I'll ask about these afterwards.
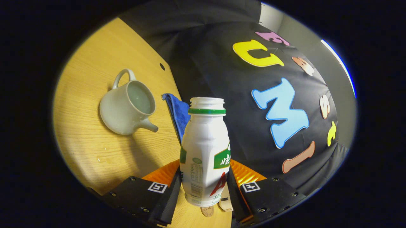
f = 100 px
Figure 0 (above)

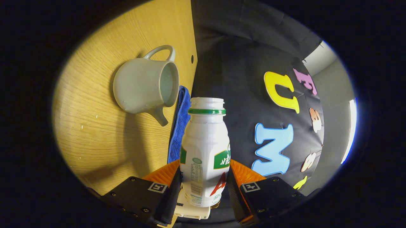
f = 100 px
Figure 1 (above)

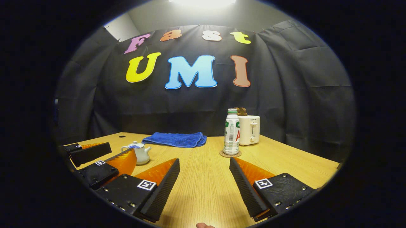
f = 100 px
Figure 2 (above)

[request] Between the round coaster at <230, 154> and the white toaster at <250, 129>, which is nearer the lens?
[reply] the round coaster
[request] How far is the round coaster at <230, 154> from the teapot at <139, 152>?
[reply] around 33.5 centimetres
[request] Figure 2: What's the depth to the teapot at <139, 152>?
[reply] around 26.4 centimetres
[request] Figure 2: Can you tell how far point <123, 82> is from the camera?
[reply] around 59.8 centimetres
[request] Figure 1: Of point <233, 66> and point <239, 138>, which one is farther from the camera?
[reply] point <233, 66>
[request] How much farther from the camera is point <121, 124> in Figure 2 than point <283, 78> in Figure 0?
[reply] 23.7 centimetres
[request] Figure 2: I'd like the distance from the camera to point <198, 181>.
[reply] around 21.0 centimetres
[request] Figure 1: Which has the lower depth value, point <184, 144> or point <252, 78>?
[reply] point <184, 144>
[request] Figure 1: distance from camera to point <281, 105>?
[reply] around 45.6 centimetres
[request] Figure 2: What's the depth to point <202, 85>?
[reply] around 63.3 centimetres
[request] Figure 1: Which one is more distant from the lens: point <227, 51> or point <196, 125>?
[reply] point <227, 51>
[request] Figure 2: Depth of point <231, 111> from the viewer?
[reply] around 36.2 centimetres
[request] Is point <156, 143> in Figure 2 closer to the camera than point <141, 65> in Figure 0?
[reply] no
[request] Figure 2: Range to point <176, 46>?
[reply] around 62.5 centimetres
